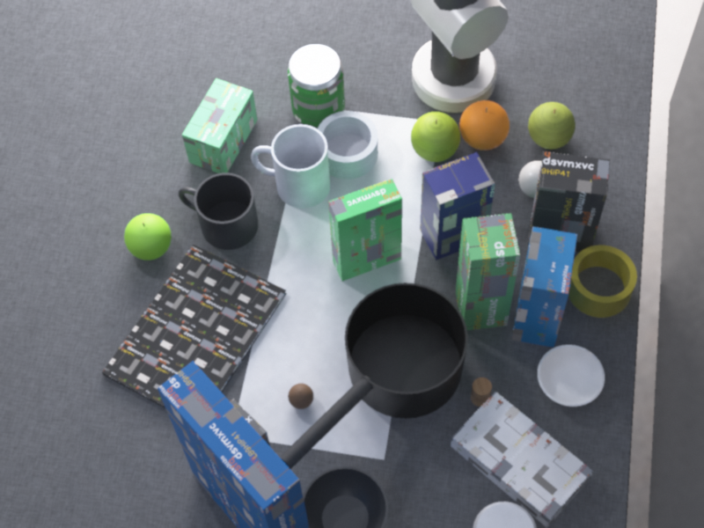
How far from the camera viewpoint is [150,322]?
1.812 metres

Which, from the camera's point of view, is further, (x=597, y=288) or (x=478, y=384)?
(x=597, y=288)

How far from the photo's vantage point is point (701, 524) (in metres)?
1.879

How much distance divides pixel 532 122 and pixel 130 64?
2.221 ft

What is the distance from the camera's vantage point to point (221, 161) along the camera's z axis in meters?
1.912

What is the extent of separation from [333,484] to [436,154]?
544 millimetres

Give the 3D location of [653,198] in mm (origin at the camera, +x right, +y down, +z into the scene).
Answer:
(669, -145, 2730)

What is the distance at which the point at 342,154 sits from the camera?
6.430 ft

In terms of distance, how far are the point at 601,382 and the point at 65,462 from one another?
2.494ft

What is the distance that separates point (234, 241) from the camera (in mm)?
1862

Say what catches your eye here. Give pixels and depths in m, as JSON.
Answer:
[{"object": "box", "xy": [366, 229], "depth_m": 1.744}]

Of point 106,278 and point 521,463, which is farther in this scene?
point 106,278

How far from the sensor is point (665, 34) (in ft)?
9.684

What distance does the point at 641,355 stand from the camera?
8.359ft

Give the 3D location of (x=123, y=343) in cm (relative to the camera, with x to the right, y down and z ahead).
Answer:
(-33.3, 11.6, 179.6)

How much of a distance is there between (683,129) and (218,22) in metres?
1.053

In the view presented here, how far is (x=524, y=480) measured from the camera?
165.4 centimetres
